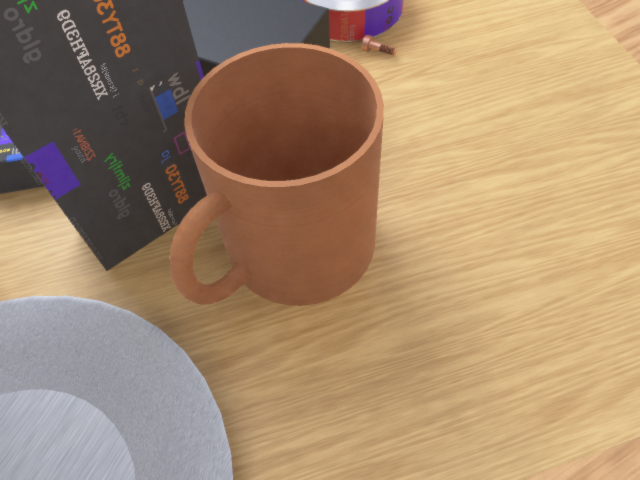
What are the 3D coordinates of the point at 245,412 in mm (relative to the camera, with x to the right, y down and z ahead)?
(-37, 86, 284)

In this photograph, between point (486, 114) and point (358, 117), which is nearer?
point (358, 117)

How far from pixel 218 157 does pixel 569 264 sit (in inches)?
7.96

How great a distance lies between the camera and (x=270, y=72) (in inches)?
11.13

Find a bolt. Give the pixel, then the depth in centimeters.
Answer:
(376,46), 41.7 centimeters

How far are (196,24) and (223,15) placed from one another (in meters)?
0.018

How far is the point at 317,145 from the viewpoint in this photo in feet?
1.071

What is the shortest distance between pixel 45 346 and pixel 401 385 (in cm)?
18.4

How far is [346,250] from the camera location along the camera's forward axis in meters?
0.283

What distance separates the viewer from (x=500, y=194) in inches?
13.75

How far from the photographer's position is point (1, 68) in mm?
216

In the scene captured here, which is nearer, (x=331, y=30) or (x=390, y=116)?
(x=390, y=116)

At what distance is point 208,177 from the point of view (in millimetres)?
243

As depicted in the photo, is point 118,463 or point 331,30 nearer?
point 118,463

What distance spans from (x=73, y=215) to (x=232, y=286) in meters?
0.087

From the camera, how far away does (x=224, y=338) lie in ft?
1.004

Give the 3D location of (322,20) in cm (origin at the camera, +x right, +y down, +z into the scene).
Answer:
(0.2, -13.6, 35.3)

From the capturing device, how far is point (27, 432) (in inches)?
11.00
